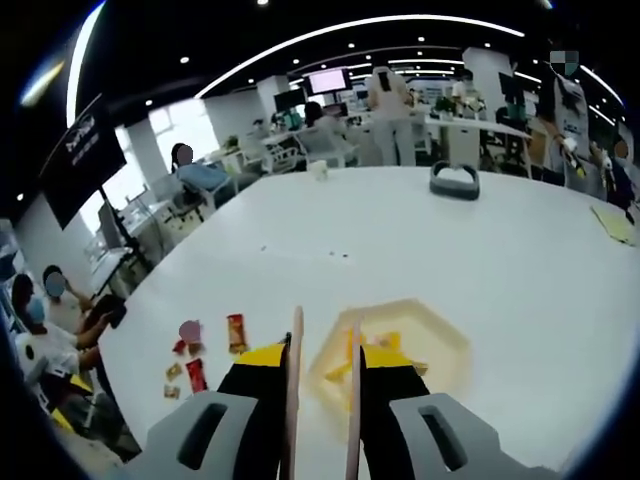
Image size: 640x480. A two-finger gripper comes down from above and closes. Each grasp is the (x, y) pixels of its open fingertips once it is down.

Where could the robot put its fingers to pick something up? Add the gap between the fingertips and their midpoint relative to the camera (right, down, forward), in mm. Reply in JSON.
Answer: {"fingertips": [[177, 337], [204, 335]], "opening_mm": 86, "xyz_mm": [-277, 185, 349]}

